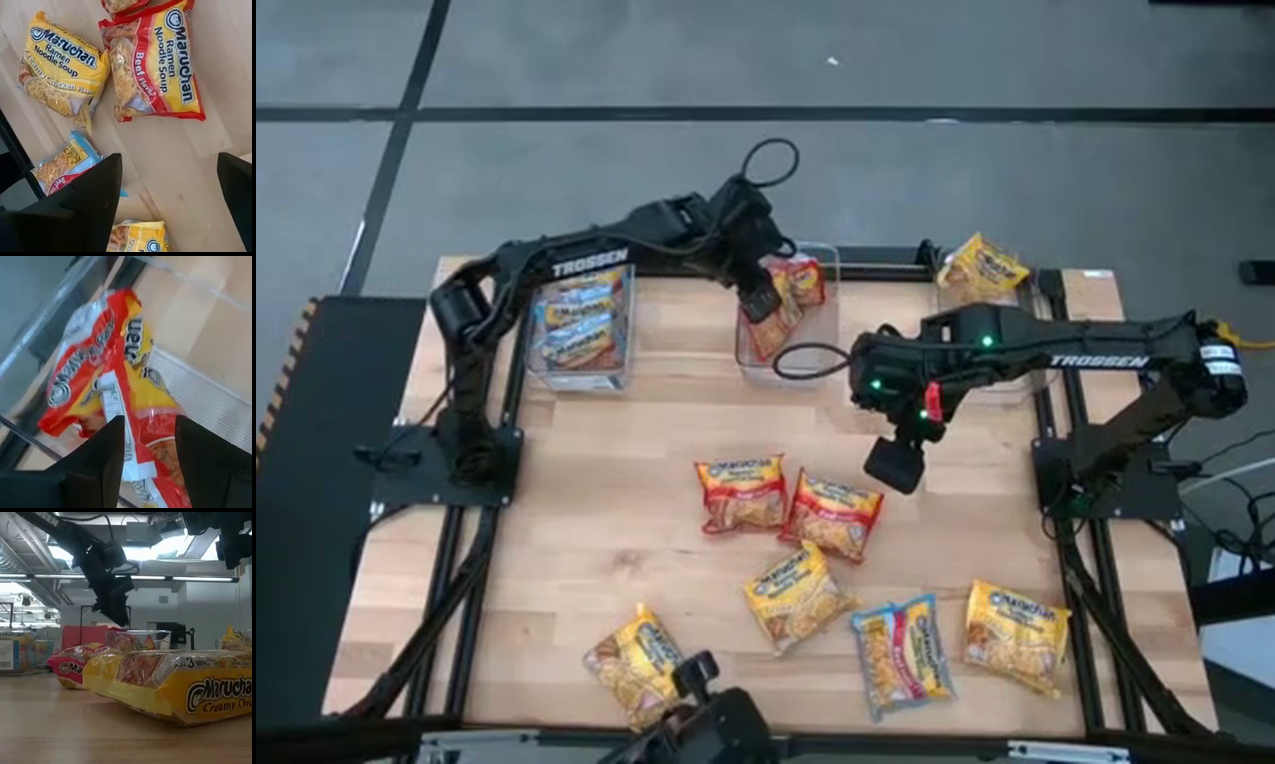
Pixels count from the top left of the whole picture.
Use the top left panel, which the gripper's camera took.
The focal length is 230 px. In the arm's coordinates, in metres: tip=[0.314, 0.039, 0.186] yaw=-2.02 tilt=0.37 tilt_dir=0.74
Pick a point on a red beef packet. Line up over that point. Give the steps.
Red beef packet: at (158, 63)
Where the gripper would land: (210, 108)
Offset right in the picture ≈ -0.052 m
Offset up in the picture ≈ 0.053 m
Picture right, in the arm's axes = (cos(yaw), sin(yaw)) = (cos(-2.02), sin(-2.02)) = (-0.434, -0.901)
Picture up, in the arm's axes = (-sin(yaw), cos(yaw)) = (0.901, -0.434)
Move = offset right * picture right + offset up * picture up = -0.052 * (-0.434, -0.901) + 0.053 * (0.901, -0.434) = (0.070, 0.024) m
Target = tip + move = (0.314, 0.039) + (0.070, 0.024) = (0.384, 0.063) m
Distance to move = sqrt(0.070^2 + 0.024^2) = 0.074 m
Lined up already (within 0.02 m)? 0.074 >= 0.02, so no
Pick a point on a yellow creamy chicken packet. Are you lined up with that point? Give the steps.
Yellow creamy chicken packet: at (63, 66)
Where the gripper would land: (210, 108)
Offset right in the picture ≈ -0.174 m
Offset up in the picture ≈ 0.049 m
Picture right, in the arm's axes = (cos(yaw), sin(yaw)) = (cos(-2.02), sin(-2.02)) = (-0.434, -0.901)
Picture up, in the arm's axes = (-sin(yaw), cos(yaw)) = (0.901, -0.434)
Move = offset right * picture right + offset up * picture up = -0.174 * (-0.434, -0.901) + 0.049 * (0.901, -0.434) = (0.120, 0.136) m
Target = tip + move = (0.314, 0.039) + (0.120, 0.136) = (0.434, 0.175) m
Distance to move = sqrt(0.120^2 + 0.136^2) = 0.181 m
Lined up (within 0.02 m)? 0.181 >= 0.02, so no
